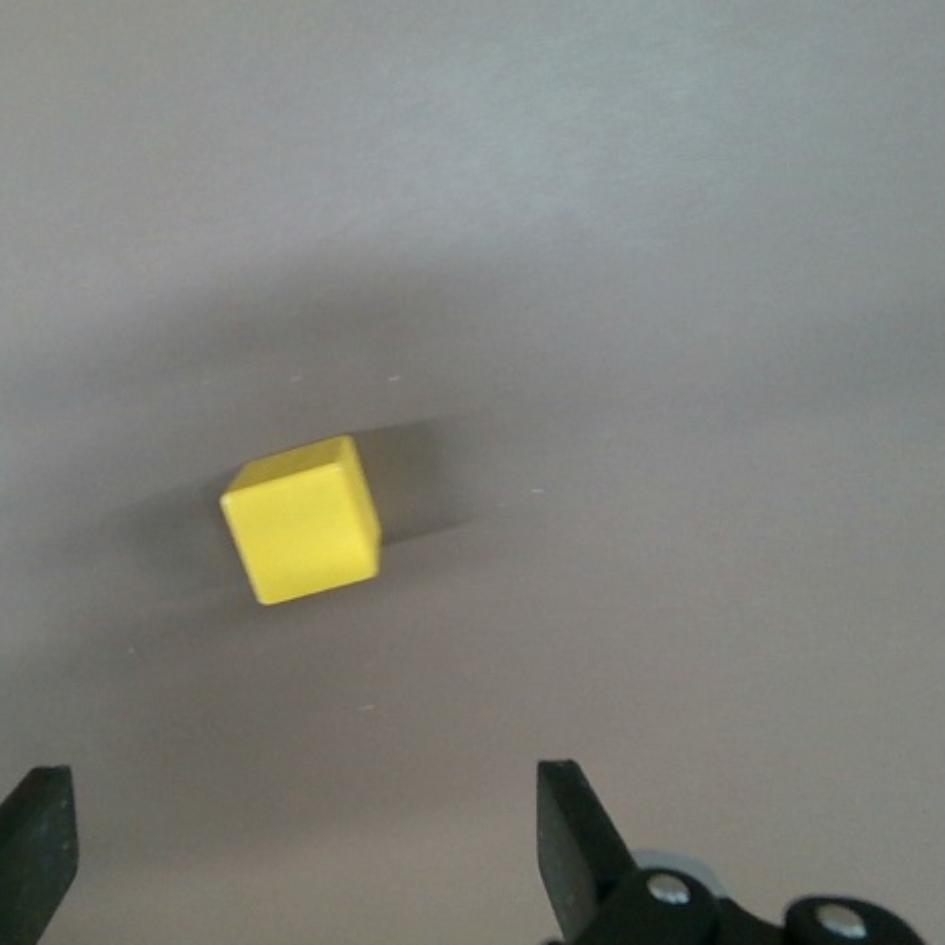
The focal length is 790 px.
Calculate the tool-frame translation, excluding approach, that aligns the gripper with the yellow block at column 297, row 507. 0.5 inches to the left, then 1.4 inches up
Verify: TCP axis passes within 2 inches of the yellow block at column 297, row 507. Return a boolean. True
